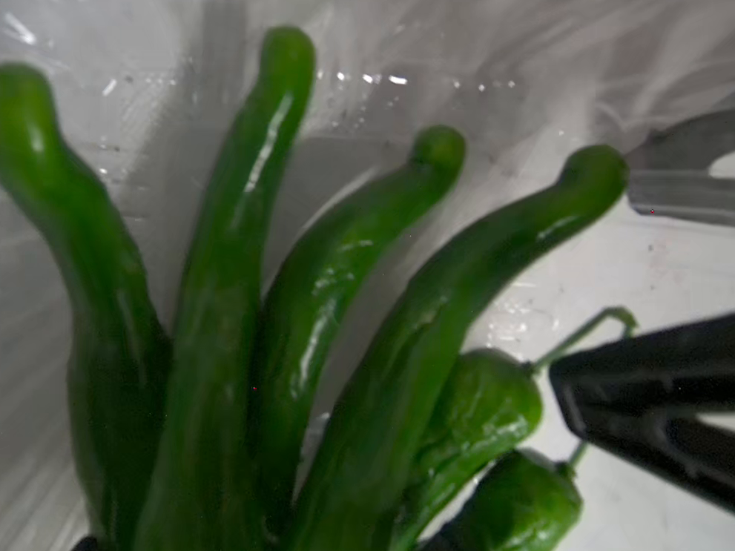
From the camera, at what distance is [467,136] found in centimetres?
11.6

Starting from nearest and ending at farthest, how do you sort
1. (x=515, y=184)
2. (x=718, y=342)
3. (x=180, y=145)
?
(x=718, y=342)
(x=180, y=145)
(x=515, y=184)

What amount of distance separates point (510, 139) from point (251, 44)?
62mm

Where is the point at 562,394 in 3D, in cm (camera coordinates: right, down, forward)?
(3.0, 1.8, 8.8)

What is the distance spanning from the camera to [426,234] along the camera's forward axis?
11.7cm

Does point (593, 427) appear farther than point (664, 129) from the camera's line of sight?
No

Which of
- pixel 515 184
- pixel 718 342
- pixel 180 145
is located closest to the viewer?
pixel 718 342

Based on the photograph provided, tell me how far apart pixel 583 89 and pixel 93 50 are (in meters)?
0.106

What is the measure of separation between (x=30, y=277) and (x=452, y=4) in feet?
0.325

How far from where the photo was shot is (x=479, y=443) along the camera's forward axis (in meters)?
0.099

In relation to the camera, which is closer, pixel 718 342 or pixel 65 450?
pixel 718 342

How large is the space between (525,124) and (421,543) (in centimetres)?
8.7

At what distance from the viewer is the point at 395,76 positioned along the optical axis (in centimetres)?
10.6

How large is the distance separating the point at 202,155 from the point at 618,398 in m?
0.079

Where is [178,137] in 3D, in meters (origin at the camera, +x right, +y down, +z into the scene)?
(-0.036, -0.025, 0.090)

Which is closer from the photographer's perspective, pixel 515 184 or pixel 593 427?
pixel 593 427

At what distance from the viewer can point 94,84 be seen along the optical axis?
82mm

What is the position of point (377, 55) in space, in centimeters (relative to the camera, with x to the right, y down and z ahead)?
(0.1, -4.2, 10.3)

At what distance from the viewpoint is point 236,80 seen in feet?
0.303

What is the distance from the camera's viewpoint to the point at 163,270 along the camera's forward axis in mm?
95

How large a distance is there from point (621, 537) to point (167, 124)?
16.9 cm

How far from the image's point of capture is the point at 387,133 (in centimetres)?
10.8

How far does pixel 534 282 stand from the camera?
0.134 m
